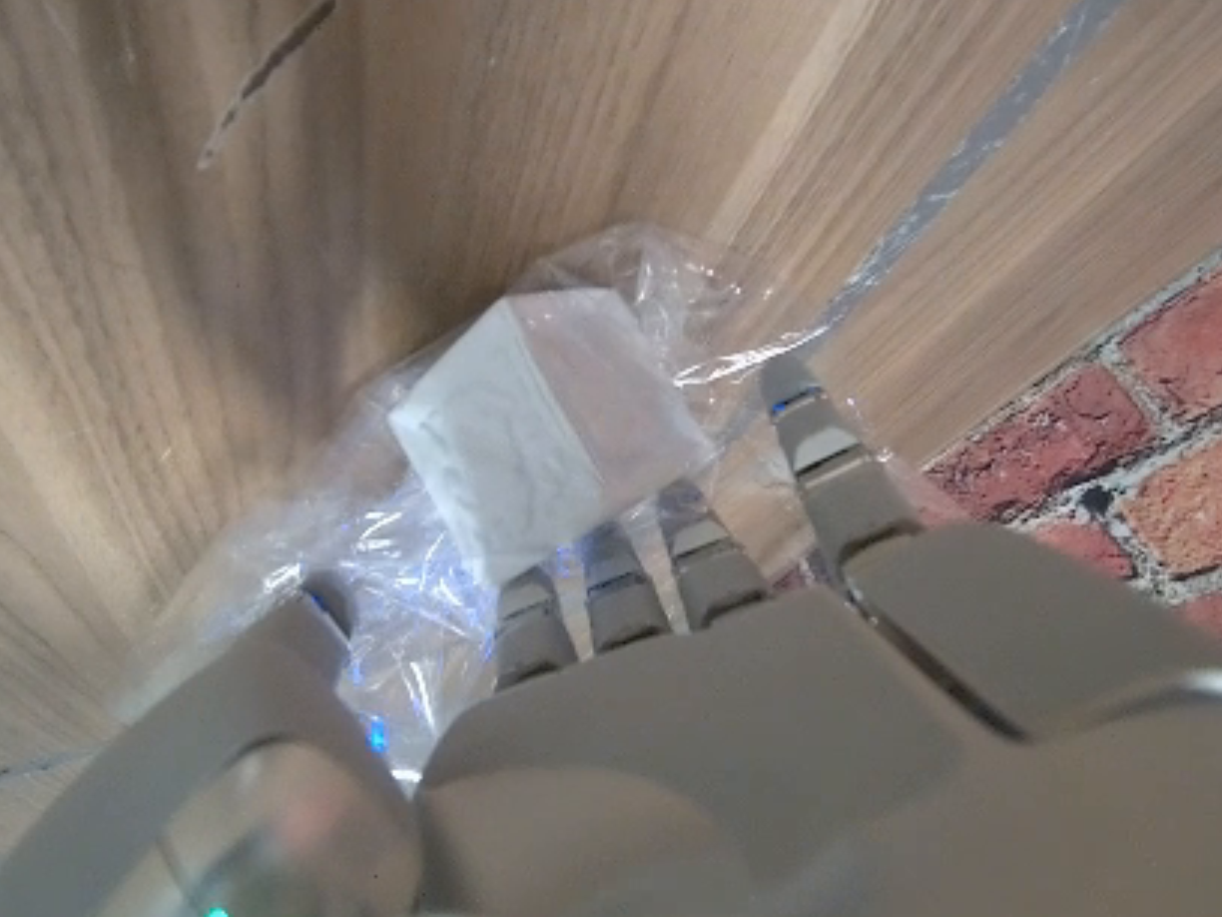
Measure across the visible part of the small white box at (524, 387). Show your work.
Real size ~ 3.8 cm
Edge pixels: (484, 311), (597, 523)
Size in the image = sqrt((597 - 484)**2 + (523 - 311)**2) = 240 px
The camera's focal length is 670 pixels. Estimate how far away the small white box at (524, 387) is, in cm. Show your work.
Depth = focal length * real size / size in the image = 670 * 3.8 / 240 = 10.6 cm
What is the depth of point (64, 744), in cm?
24.1
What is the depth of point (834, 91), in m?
0.123
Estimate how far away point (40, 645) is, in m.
0.183
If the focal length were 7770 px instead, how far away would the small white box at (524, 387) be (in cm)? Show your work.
Depth = focal length * real size / size in the image = 7770 * 3.8 / 240 = 123.0 cm
